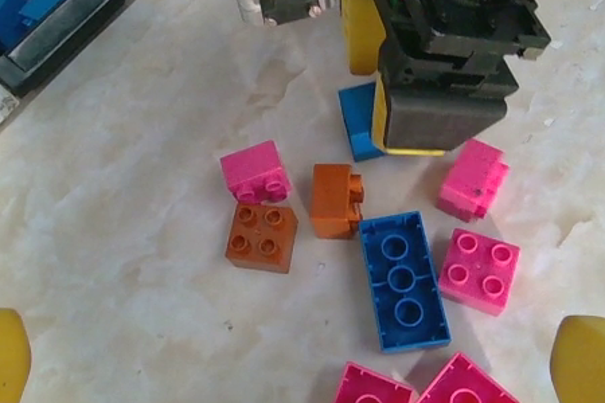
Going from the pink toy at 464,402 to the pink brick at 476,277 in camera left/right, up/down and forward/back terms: 0.5 inches right, 1.9 inches up and 1.0 inches forward.
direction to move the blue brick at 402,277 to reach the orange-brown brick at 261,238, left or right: left
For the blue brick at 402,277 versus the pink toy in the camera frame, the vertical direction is up.
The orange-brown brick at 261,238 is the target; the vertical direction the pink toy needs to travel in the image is up.
